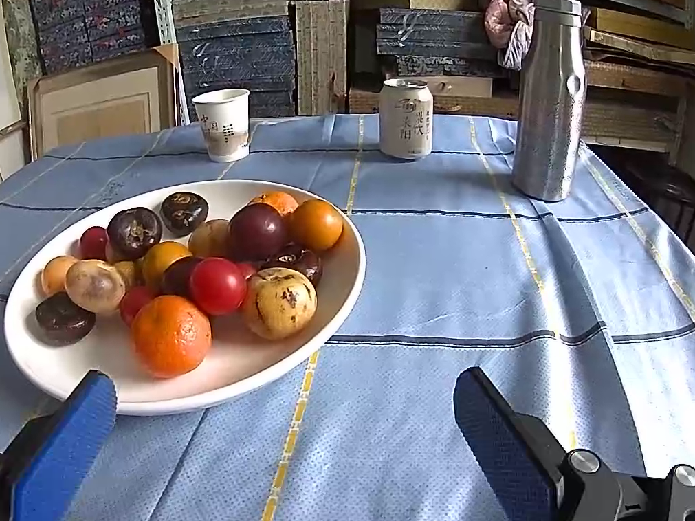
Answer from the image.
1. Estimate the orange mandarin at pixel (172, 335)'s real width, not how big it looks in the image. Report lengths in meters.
0.043 meters
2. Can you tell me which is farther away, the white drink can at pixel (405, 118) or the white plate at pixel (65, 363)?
the white drink can
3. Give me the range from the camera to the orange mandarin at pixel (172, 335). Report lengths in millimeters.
211 millimeters
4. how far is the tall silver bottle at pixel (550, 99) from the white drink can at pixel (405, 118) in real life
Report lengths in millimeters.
169 millimeters
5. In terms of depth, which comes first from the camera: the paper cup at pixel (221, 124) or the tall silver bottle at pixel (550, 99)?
the tall silver bottle
